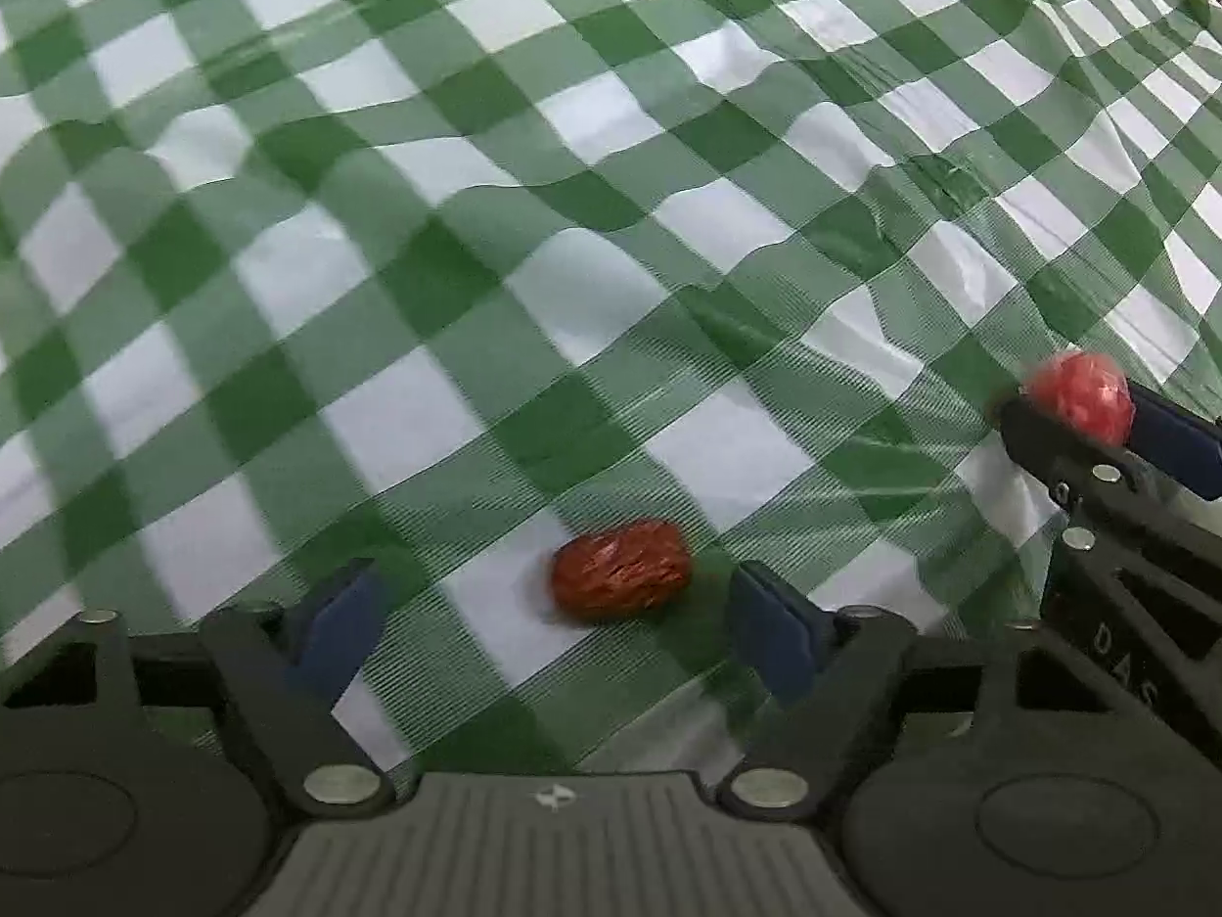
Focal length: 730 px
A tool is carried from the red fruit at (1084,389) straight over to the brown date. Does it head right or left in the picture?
left
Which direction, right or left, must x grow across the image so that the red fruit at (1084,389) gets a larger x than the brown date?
right
